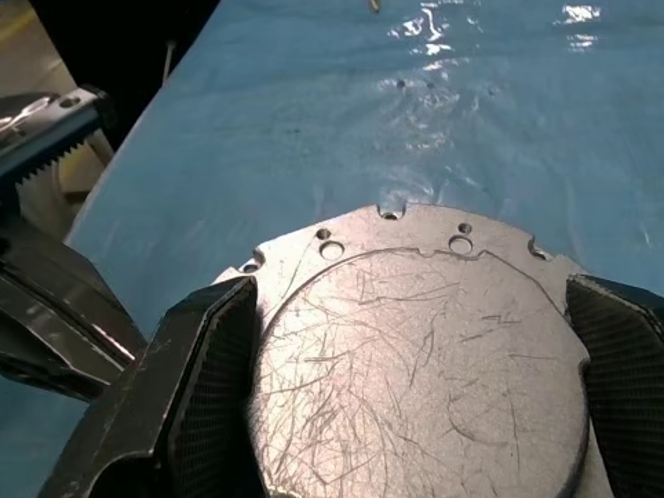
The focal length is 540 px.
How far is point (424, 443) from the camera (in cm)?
7.4
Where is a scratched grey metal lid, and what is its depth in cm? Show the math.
Location: (419, 421)
Edge pixels: (254, 395), (580, 383)
Size in pixels = √((580 - 254)² + (395 - 383)²) = 326 px
Physical size ≈ 4.9 cm
Distance = focal length × physical size / size in pixels = 540 × 4.9 / 326 = 8.1 cm
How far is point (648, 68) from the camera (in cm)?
31.7
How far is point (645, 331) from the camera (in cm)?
7.4
